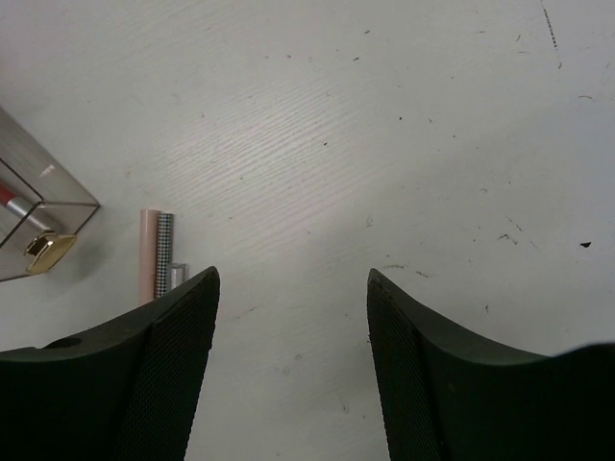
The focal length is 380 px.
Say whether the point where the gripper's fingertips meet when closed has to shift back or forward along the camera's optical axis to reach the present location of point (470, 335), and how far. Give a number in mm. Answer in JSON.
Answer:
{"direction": "back", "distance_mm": 65}

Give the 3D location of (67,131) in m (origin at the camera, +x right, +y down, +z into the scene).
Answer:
(-0.198, -0.087, 0.308)

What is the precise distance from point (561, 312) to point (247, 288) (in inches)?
9.37

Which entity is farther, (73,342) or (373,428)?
(373,428)

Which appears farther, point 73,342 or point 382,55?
point 382,55

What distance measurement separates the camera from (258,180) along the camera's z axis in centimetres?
29.4

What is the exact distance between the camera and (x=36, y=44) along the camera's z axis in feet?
1.010

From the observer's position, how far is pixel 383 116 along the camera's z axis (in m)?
0.284

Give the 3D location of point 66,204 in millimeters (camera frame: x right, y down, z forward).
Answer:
(-171, -23, 264)

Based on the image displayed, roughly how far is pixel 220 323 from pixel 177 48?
0.222 meters

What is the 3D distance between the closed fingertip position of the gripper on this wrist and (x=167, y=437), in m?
0.071

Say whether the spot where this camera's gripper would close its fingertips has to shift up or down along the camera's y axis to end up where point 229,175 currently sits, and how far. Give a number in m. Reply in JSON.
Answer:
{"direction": "up", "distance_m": 0.065}

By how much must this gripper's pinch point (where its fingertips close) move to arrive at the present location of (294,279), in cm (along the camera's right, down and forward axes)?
(-0.4, 1.7, 14.5)

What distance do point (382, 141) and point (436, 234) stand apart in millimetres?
81

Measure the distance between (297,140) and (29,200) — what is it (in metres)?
0.225

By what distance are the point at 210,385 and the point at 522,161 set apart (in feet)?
0.971

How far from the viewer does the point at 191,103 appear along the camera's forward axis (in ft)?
0.977

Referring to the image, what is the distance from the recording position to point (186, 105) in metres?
0.298

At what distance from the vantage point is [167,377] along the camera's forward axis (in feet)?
0.312

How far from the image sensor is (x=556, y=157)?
0.274m

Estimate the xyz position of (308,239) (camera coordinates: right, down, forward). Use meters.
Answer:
(0.001, 0.003, 0.292)

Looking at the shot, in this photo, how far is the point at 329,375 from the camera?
0.293 m

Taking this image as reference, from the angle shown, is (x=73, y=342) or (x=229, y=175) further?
(x=229, y=175)

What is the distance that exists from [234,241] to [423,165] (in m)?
0.156

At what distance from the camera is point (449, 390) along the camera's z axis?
0.062 metres
